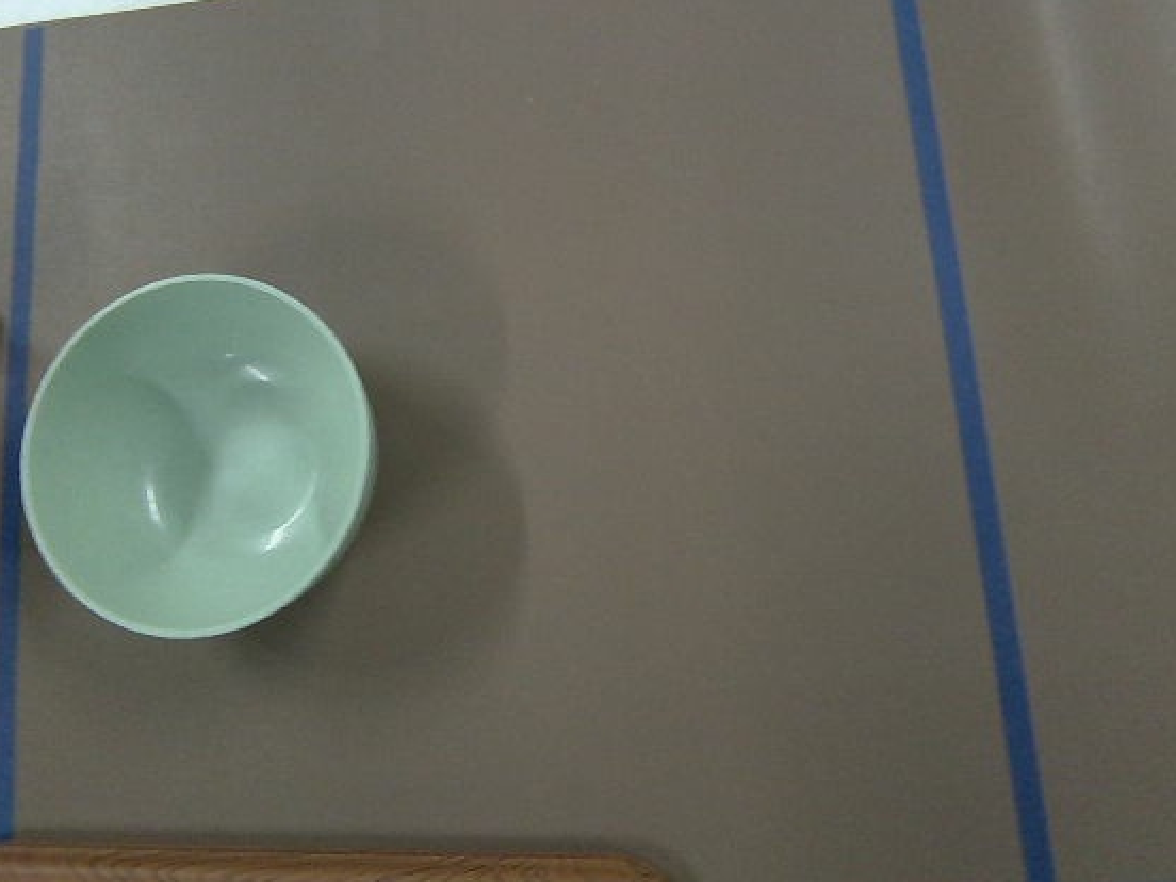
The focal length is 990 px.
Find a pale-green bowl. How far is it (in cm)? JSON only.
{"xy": [199, 448], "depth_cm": 41.4}
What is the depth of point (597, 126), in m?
0.427
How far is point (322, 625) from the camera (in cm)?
40.1
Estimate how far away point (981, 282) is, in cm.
39.2
